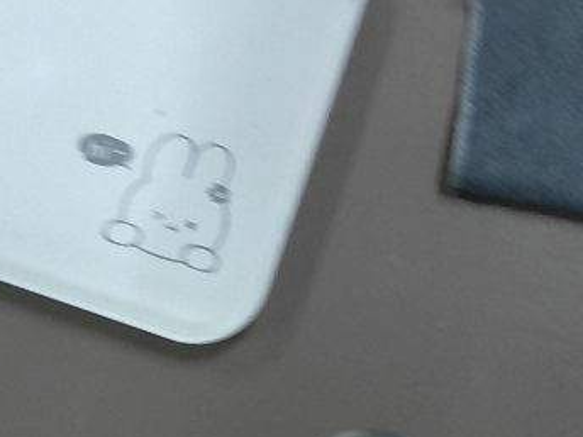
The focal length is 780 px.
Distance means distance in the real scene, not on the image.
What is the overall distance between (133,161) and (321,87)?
101 mm

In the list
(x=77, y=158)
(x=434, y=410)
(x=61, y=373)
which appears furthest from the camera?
(x=77, y=158)

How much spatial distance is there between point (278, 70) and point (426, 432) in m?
0.191

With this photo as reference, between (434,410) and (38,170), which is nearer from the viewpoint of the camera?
(434,410)

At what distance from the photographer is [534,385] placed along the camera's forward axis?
343 mm

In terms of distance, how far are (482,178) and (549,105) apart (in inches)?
1.88

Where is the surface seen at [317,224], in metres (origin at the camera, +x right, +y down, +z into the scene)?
(0.013, 0.003, 0.376)

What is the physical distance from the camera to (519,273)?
358 millimetres

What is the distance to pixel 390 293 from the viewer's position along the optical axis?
363 mm

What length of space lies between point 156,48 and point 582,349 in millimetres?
256

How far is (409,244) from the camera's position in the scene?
14.51 inches

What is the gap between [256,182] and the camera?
38.5cm

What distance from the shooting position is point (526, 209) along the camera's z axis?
1.204 feet

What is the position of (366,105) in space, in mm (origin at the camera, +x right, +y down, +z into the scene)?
(37, -55, 391)

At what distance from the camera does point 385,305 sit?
36.1 centimetres

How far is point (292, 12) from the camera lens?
40.9 centimetres

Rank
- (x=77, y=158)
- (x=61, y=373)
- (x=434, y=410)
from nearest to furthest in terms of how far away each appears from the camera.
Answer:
(x=434, y=410) → (x=61, y=373) → (x=77, y=158)

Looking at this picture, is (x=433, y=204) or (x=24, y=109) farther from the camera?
(x=24, y=109)

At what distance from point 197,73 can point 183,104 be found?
1.8 centimetres

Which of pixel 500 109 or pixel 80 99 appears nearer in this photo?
pixel 500 109

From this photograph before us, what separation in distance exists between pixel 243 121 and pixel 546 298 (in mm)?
169

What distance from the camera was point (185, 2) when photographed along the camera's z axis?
1.373ft

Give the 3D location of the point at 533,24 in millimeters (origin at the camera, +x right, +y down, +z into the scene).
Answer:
(116, -93, 383)
